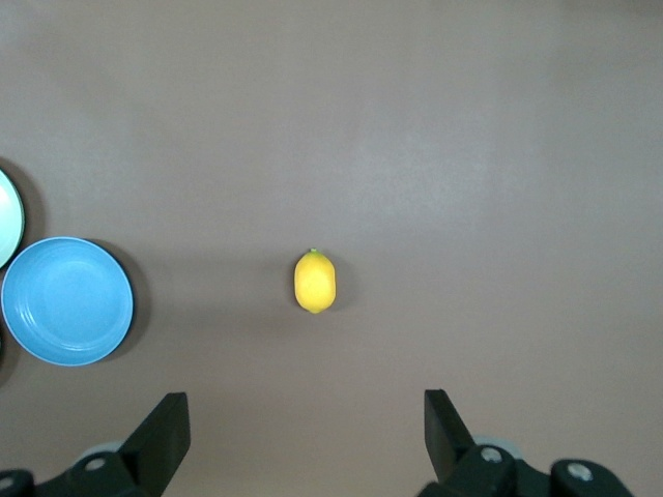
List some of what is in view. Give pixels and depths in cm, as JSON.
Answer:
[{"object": "blue plate", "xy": [67, 300], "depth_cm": 60.9}, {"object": "yellow lemon", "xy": [315, 282], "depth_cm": 54.6}]

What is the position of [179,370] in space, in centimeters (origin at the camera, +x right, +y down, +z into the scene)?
(-24.3, 18.9, 62.8)

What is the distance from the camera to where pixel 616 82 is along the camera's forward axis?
0.582 metres

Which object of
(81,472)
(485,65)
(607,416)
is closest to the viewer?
(81,472)

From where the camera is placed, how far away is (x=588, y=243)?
23.72 inches

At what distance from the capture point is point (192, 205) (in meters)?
0.606

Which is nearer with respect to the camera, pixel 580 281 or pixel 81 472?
pixel 81 472

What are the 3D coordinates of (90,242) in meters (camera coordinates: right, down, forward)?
(-0.374, -0.011, 0.611)

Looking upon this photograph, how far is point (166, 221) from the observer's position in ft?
1.996

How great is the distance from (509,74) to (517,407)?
0.509 meters

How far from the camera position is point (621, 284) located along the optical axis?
60.7cm

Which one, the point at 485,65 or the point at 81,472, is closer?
the point at 81,472

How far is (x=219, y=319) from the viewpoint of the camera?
2.035 ft

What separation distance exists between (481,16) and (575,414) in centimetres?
62.4

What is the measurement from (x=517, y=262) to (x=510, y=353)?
142mm

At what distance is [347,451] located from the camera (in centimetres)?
63.5

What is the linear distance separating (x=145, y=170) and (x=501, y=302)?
57.8cm

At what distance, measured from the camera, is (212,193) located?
1.982 feet
